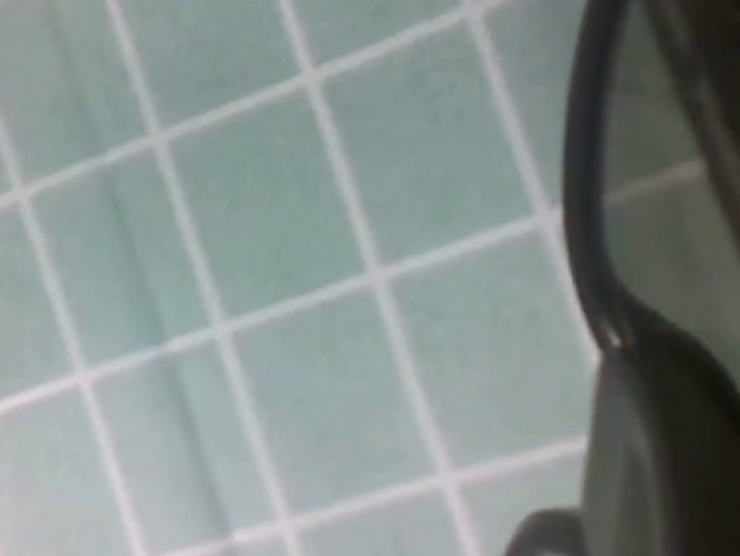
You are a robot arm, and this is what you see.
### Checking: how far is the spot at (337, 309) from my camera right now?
28.9 cm

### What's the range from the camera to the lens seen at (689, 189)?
26.8 cm

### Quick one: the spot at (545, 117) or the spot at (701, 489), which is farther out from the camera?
The spot at (545, 117)

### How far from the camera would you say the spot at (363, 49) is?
28.2 cm

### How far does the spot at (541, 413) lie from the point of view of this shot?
28.1 cm

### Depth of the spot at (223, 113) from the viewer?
29.0 cm

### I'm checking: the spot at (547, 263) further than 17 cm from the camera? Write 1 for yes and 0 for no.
1

